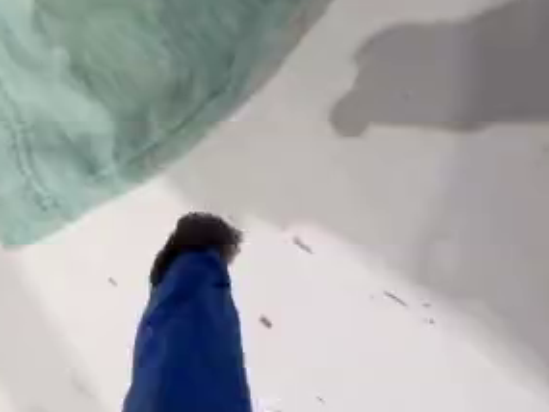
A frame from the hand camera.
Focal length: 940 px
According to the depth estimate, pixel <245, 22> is 6.3 inches from the camera.
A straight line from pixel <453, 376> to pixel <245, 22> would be 2.9 inches long.
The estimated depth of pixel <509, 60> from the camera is 5.7 inches.
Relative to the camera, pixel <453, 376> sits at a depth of 6.8 inches.
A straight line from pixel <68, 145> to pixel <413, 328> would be 2.9 inches long.
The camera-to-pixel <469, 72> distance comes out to 5.8 inches.
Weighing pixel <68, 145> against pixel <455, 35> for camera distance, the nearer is pixel <455, 35>.
